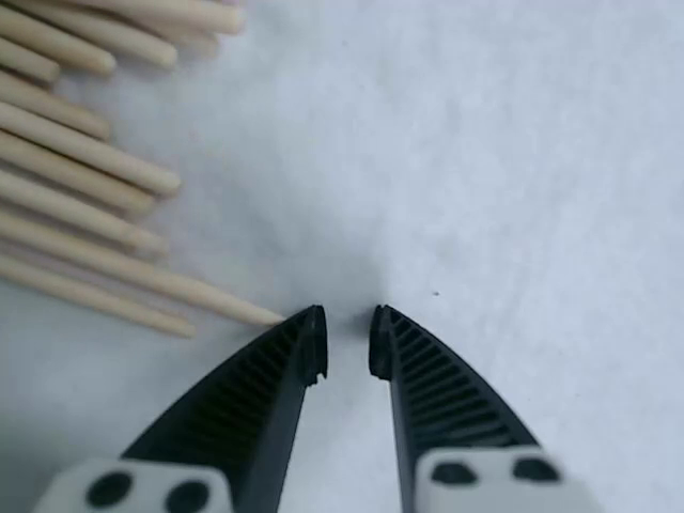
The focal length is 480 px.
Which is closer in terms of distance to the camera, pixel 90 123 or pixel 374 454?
pixel 90 123

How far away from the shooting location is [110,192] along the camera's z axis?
0.413 ft

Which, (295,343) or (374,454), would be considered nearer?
(295,343)

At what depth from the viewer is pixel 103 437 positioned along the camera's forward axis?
5.72 inches

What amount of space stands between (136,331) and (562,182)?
0.448ft

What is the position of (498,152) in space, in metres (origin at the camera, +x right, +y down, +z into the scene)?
(0.044, -0.032, 0.146)

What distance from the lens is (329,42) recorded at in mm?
132

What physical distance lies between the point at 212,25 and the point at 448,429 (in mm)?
109

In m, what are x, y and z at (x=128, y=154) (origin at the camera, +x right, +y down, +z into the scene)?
(-0.059, -0.027, 0.126)

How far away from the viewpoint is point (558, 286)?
0.160m

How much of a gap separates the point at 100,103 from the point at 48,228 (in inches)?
1.40

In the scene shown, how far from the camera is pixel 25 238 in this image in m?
0.124

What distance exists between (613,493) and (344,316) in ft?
0.445

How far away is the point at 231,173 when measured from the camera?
0.135 meters

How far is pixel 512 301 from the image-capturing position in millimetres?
159

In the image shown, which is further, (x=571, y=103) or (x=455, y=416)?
(x=571, y=103)

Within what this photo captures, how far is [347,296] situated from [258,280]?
2.8 cm

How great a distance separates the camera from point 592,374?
172mm

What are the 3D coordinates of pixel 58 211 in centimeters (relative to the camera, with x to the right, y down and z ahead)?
(-7.6, -1.2, 12.4)

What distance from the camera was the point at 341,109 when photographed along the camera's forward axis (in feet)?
0.447

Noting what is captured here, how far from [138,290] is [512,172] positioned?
116 millimetres
